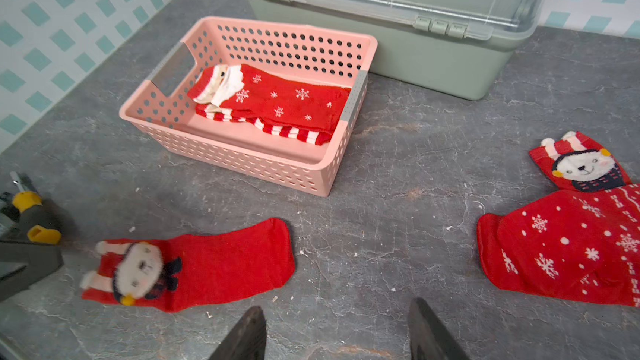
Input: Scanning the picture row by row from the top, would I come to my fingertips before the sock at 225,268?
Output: No.
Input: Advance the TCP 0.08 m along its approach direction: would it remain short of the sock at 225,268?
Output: Yes.
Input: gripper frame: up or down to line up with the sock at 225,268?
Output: Down.
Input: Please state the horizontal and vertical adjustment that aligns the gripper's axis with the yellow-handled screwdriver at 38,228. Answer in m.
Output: 0.381 m left, 0.105 m down.
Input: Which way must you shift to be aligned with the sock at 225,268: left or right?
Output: Left.
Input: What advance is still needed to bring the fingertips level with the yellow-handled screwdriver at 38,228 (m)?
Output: 0.198 m.
